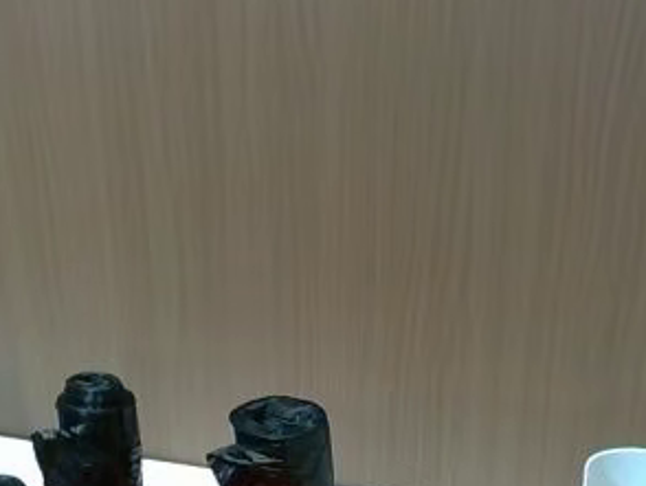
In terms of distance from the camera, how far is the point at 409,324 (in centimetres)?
59.9

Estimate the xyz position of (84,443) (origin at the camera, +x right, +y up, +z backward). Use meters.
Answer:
(-0.117, -0.098, -0.411)

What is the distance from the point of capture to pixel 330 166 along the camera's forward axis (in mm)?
588

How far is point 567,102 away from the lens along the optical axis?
538 millimetres

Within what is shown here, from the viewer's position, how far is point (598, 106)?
53.4 cm

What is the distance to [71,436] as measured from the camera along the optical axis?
412 millimetres

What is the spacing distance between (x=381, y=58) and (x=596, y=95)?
132 mm

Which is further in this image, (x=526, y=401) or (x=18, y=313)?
(x=18, y=313)

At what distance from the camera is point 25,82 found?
0.63 m

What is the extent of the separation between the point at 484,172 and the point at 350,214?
92 mm

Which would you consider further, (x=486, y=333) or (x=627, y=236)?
(x=486, y=333)

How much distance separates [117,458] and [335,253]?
0.24 metres

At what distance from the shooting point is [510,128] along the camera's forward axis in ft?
1.81

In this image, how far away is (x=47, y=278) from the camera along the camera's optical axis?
2.193ft

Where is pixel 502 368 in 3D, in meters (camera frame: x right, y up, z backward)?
(0.121, -0.086, -0.588)

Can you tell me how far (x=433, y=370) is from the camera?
1.975 feet

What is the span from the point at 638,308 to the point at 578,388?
2.59 inches

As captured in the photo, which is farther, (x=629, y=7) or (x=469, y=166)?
(x=469, y=166)

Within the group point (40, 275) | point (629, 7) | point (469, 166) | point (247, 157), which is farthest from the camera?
point (40, 275)

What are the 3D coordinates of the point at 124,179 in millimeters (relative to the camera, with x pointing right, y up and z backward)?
(-144, 45, -632)

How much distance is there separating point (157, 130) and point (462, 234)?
0.22 meters

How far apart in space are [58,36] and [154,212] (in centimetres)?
13.8

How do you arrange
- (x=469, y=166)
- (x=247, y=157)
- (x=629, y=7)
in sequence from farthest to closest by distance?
(x=247, y=157)
(x=469, y=166)
(x=629, y=7)
